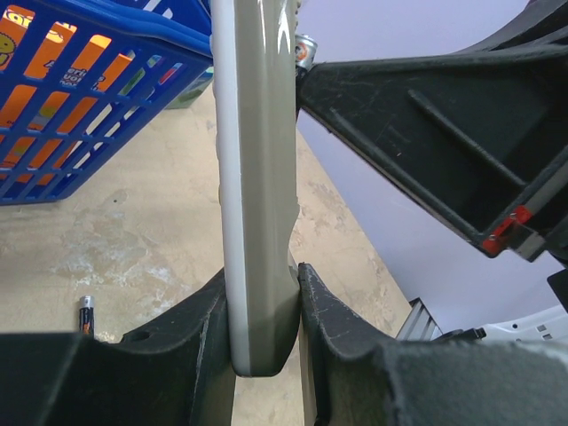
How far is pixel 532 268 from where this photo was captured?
0.67 metres

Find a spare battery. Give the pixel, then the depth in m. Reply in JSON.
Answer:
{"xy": [85, 312], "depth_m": 0.256}

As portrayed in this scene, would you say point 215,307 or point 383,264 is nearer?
point 215,307

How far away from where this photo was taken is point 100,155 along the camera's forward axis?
0.26m

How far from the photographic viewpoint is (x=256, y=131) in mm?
88

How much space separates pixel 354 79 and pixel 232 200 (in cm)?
5.6

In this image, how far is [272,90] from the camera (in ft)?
0.29

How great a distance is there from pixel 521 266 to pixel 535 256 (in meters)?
0.68

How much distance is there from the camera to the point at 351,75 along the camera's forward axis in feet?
0.36

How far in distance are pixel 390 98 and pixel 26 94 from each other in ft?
0.61

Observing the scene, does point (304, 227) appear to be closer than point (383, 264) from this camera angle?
Yes

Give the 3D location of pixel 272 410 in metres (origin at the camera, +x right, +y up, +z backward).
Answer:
(-0.017, -0.192, -0.339)

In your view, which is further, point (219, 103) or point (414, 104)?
point (414, 104)

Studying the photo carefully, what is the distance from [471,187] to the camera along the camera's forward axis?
12.1 cm

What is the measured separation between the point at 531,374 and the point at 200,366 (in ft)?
0.20

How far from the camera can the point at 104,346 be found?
0.04 metres

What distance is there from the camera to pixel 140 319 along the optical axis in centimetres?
29.2

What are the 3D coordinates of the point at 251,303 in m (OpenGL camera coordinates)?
(-0.011, -0.025, -0.097)
